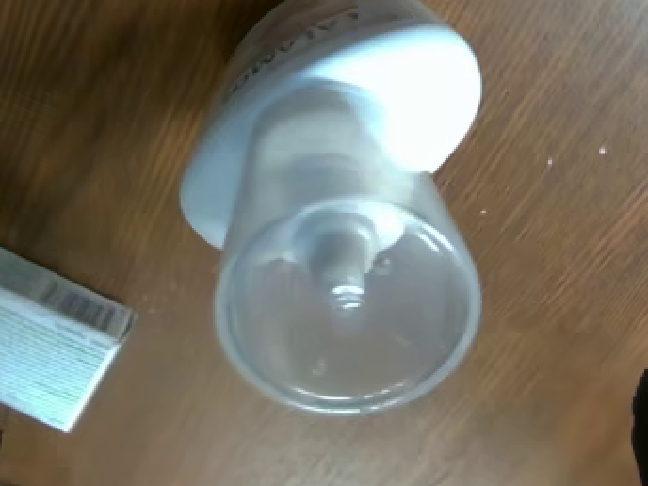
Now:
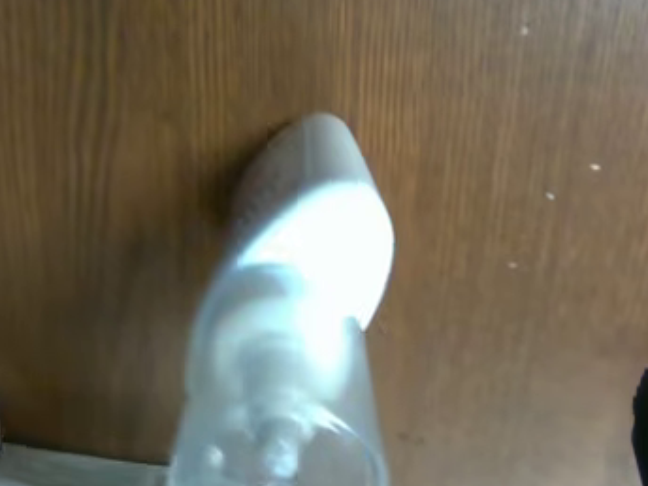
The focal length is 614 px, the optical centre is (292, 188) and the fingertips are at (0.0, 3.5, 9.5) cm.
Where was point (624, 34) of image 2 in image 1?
out of view
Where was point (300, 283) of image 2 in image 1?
[377, 110]
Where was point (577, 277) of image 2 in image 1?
[533, 246]
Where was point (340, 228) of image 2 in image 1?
[428, 78]
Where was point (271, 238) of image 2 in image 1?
[354, 59]
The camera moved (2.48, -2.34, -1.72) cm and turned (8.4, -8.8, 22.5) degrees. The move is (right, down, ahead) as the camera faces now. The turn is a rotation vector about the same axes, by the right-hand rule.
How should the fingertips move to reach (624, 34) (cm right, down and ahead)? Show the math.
Match in image 1: out of view, so can't triangulate
Depth: about 20.0 cm
Right of the camera = (x - centre x) * depth / focal length = (624 - 292) * 20.0 / 614 = 10.8 cm
Down from the camera = (y - centre y) * depth / focal length = (34 - 188) * 20.0 / 614 = -5.0 cm
Offset = (right, down, depth) - fingertips = (10.8, -5.0, 20.0) - (0.0, 3.5, 9.5) = (10.8, -8.5, 10.5) cm
Would closing now pinch that exact spot? no
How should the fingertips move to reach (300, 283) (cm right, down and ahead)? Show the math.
Match in image 1: (377, 110)
Lens distortion: small
With the camera's turn undone = (377, 110) rotated by (-8.4, 8.8, -22.5) degrees = (452, 152)
Parallax in x = 452 - 300 = 152 px
Pixels from centre = 452 - 292 = 160 px
Depth = (focal length * move right - pixels from centre * move ahead) / parallax = (614 * 2.48 - 160 * (-1.72)) / 152 = (1522.72 - (-275.2)) / 152 = 1797.92 / 152 = 11.8 cm
Right of the camera = (x - centre x) * depth / focal length = (300 - 292) * 11.8 / 614 = 0.2 cm
Down from the camera = (y - centre y) * depth / focal length = (283 - 188) * 11.8 / 614 = 1.8 cm
Offset = (right, down, depth) - fingertips = (0.2, 1.8, 11.8) - (0.0, 3.5, 9.5) = (0.2, -1.7, 2.3) cm
Would closing now pinch that exact spot? no
